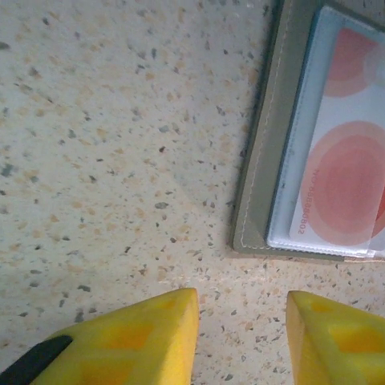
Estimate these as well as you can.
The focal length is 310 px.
Homework: in the wrist camera image, how far above or below the gripper axis is the red-circled card seen at (357,172)? (Unit: millimetres) Positive means down.
-19

For alignment with the red-circled card seen at (357,172), what lateral step should the arm take? (Unit: millimetres) Use signs: + is right.
+50

How far in front of the end effector tip, along its axis, is the red-circled card seen at (357,172)? (Unit: millimetres)
57

